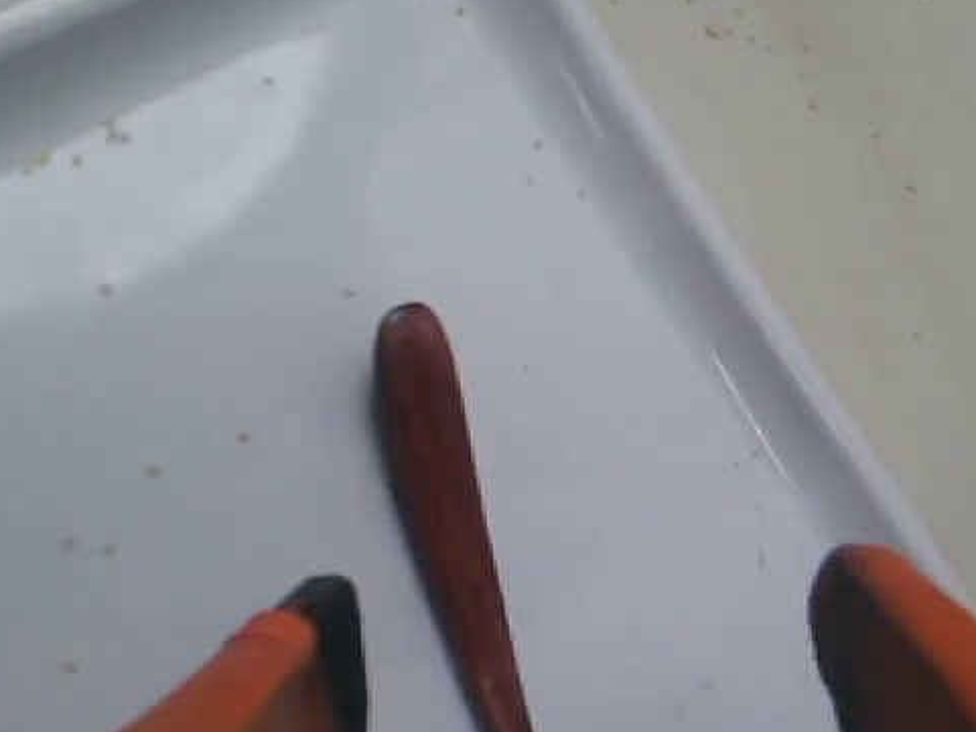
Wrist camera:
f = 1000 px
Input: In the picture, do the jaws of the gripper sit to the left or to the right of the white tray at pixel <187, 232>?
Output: right
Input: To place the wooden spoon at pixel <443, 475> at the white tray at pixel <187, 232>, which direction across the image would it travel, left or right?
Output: left
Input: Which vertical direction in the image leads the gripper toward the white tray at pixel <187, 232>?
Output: up
